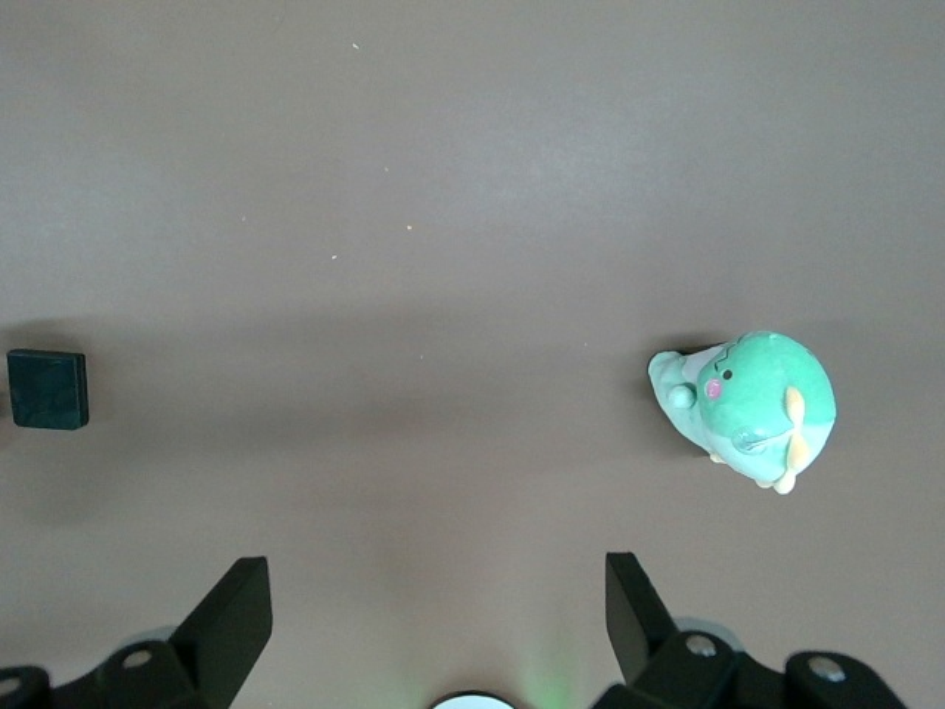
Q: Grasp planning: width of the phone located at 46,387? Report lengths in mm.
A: 77
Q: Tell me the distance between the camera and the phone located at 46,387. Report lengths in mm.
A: 599
